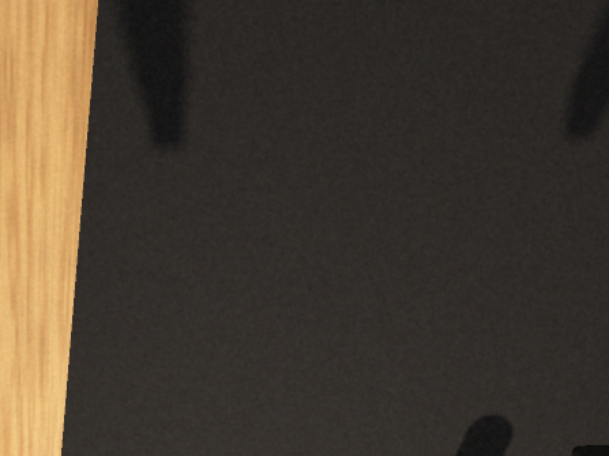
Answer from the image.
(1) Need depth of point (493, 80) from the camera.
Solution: 14.3cm or so.
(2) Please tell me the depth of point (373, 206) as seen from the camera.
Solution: Around 15.3cm.
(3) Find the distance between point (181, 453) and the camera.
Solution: About 17.7cm from the camera.
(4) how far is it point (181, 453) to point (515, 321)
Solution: That's roughly 11.7cm.
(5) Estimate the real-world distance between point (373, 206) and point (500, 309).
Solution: ~5.1cm
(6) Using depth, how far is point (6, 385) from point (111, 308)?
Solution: The distance is about 4.8cm.
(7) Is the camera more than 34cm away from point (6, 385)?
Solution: no
